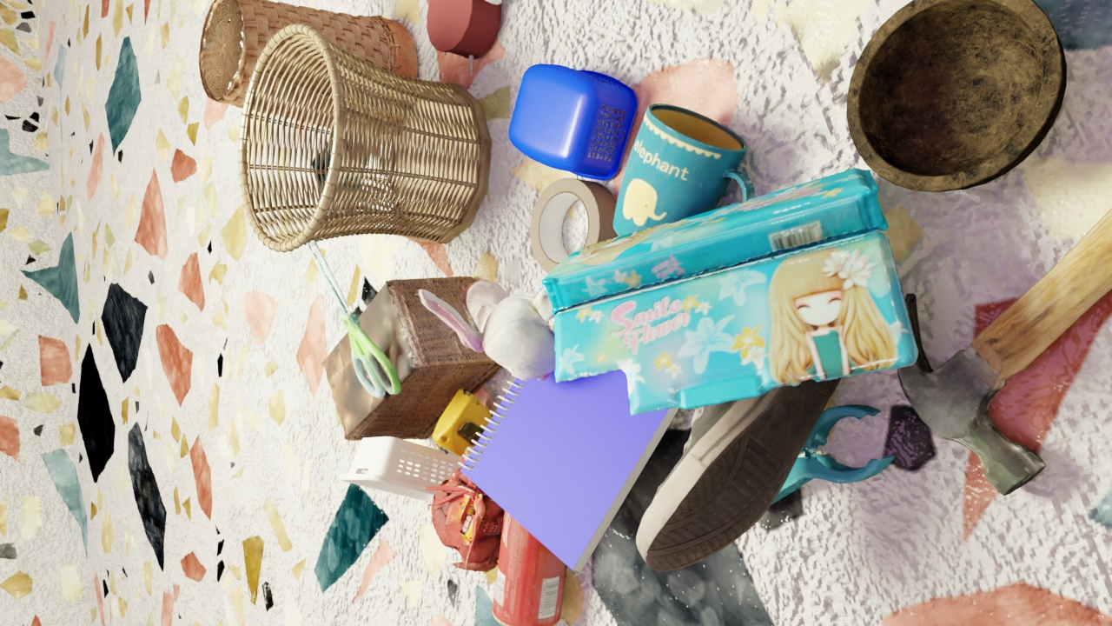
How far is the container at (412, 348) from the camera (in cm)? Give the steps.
Opposite edges: (324, 366), (500, 367)
Actual size parallel to the image plane ≈ 19.5 cm
Apparent size = √((500 - 324)² + (367 - 366)²) = 176 px
Focal length ≈ 800 px
Distance = focal length · actual size / apparent size = 800 · 19.5 / 176 = 88.6 cm
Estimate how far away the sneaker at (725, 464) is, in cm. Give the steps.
Opposite edges: (646, 561), (837, 382)
Actual size parallel to the image plane ≈ 18.8 cm
Apparent size = √((837 - 646)² + (561 - 382)²) = 262 px
Distance = focal length · actual size / apparent size = 800 · 18.8 / 262 = 57.4 cm
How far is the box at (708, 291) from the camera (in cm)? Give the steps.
Opposite edges: (556, 353), (896, 267)
Actual size parallel to the image plane ≈ 23.2 cm
Apparent size = √((896 - 556)² + (353 - 267)²) = 351 px
Distance = focal length · actual size / apparent size = 800 · 23.2 / 351 = 52.9 cm
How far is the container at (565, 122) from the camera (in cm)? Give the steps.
Opposite edges: (515, 102), (629, 135)
Actual size parallel to the image plane ≈ 11.1 cm
Apparent size = √((629 - 515)² + (135 - 102)²) = 119 px
Distance = focal length · actual size / apparent size = 800 · 11.1 / 119 = 74.6 cm
